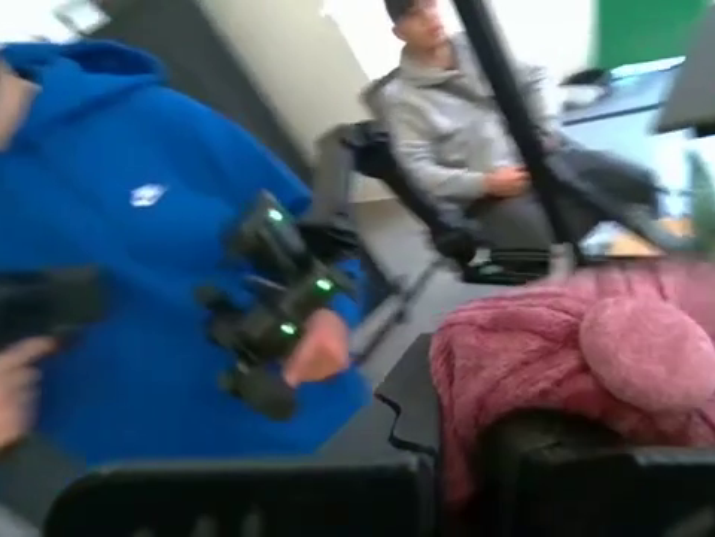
The distance between the lens and point [334, 58] is 9 ft.
A straight line from point [605, 325] to point [410, 293] would be 10 ft long.
Point [577, 205] and point [334, 58] are 8 ft apart.
Point [414, 29] has a depth from the camera of 5 ft.
From the viewpoint of this photo, point [255, 33] is 9 ft away.
